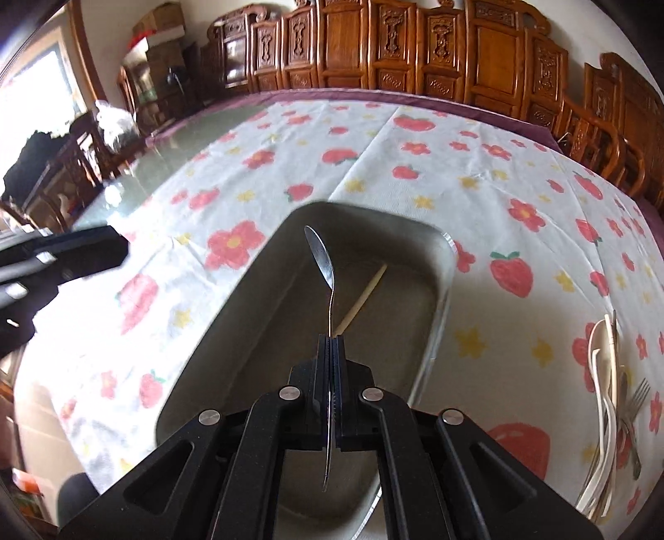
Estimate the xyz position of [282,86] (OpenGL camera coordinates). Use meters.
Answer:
(-0.266, 1.069, -1.094)

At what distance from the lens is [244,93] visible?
1196 mm

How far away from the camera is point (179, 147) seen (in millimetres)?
496

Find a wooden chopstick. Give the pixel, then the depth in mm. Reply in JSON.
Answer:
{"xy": [365, 297], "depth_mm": 198}

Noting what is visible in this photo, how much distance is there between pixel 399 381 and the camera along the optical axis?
0.524 ft

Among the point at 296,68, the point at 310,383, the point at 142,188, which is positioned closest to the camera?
the point at 310,383

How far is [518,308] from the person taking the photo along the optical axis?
0.176m

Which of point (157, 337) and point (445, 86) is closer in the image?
point (157, 337)

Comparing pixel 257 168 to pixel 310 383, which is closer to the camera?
pixel 310 383

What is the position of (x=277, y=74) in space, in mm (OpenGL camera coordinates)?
(-291, 1130, -1051)

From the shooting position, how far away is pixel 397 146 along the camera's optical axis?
33.9cm

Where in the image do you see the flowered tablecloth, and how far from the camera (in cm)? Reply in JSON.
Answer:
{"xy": [477, 175], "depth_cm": 28.5}

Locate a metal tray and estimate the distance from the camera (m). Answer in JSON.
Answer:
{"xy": [446, 249], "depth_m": 0.156}

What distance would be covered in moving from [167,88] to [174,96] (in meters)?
0.091

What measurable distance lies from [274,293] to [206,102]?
1795 mm

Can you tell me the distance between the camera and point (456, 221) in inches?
9.39

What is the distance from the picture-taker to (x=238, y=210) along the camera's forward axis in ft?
0.941

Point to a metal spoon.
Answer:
(323, 260)

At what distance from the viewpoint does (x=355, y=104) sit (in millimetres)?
484

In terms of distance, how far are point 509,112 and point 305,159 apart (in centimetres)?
104.2

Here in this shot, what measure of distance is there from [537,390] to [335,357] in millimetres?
168
